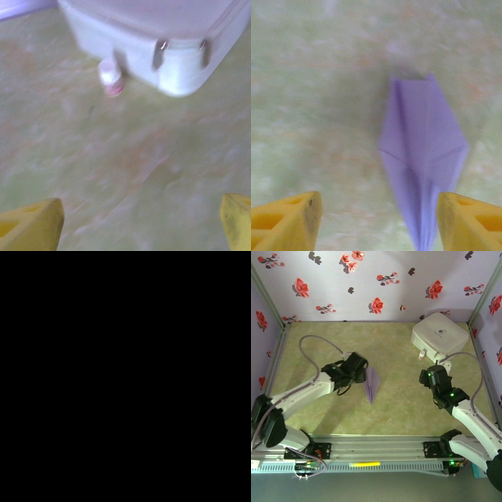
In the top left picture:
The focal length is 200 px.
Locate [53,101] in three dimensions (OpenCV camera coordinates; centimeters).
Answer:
(-11.4, -3.9, 33.3)

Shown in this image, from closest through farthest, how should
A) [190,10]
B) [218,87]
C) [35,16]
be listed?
[190,10] < [218,87] < [35,16]

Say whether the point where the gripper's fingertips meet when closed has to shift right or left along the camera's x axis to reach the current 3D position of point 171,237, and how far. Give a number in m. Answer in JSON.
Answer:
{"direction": "right", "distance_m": 0.043}

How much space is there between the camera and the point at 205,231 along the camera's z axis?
0.696ft

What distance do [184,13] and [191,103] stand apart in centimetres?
11.5

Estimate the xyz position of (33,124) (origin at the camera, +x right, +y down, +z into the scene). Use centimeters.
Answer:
(-14.0, -0.1, 31.8)

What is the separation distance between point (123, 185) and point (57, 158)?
102mm

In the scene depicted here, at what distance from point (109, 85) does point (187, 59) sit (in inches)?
4.48

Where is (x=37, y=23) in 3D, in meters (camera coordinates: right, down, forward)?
(-0.186, -0.218, 0.441)

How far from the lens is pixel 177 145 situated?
0.862ft

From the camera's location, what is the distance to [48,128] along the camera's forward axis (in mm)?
310

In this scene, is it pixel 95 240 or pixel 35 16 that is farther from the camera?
pixel 35 16

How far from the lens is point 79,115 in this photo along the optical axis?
0.311 m

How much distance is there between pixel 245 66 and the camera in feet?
0.985

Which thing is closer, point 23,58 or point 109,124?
point 109,124

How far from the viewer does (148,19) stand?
244 millimetres

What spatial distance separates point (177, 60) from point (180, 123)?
84mm

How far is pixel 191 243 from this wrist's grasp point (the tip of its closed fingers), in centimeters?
16.0

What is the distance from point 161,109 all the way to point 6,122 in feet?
0.799

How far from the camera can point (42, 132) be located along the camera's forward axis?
309 mm

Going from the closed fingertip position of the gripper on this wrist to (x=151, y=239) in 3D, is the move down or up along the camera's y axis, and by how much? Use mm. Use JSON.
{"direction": "down", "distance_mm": 88}

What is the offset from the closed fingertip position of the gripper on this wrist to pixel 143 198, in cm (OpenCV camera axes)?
(1.4, 5.0, 14.7)

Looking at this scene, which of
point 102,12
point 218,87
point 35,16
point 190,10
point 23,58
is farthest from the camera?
point 35,16

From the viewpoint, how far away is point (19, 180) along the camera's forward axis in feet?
0.919

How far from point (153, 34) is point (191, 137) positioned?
13.6 cm

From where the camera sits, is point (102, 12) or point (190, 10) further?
point (102, 12)

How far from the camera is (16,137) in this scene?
31.3 centimetres
